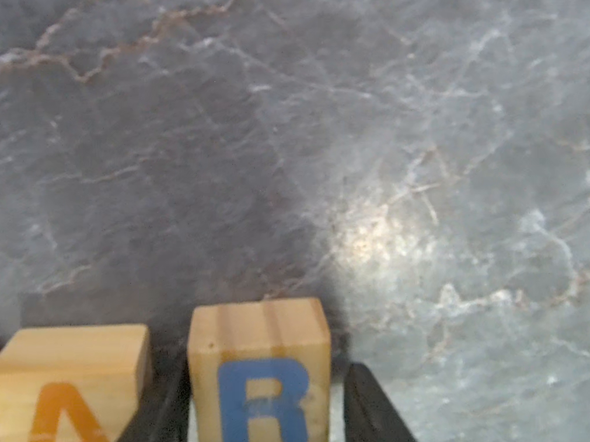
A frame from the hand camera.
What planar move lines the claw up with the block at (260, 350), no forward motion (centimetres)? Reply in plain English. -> Along its own axes, the gripper should go toward the block at (260, 350) by 0.1 cm right and 2.1 cm up.
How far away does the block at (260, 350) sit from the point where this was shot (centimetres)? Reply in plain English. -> The z-distance from the camera to the block at (260, 350) is 7.9 cm.
